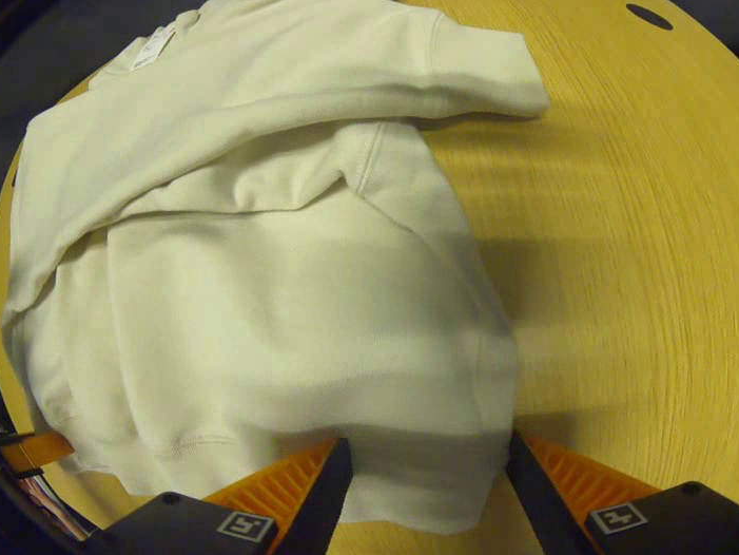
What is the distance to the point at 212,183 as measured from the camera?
0.421 feet

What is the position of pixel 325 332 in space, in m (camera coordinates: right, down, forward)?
(-0.018, 0.024, 0.130)

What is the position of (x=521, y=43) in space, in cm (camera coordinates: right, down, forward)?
(8.3, -16.5, 14.4)

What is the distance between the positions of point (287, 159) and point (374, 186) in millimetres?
42

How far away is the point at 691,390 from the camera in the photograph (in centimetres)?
10.6

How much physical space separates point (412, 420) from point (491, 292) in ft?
0.218

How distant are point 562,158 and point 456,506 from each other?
197 mm

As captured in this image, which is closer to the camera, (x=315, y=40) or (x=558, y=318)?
(x=558, y=318)

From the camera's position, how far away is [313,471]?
10.5 cm

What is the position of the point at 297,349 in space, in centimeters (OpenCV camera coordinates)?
(-2.9, 3.2, 13.0)

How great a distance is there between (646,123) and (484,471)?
0.785ft

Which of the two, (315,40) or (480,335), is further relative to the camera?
(315,40)

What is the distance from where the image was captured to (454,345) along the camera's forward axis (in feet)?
0.415

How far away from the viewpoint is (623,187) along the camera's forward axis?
0.434 feet

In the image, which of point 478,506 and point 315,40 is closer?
point 478,506

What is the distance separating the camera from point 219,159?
128 mm

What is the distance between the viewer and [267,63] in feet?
0.496

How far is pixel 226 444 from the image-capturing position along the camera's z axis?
5.02 inches

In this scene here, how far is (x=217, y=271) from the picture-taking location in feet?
0.449

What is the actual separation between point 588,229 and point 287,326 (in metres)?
0.144

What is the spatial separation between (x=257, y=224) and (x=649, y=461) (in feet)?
0.791
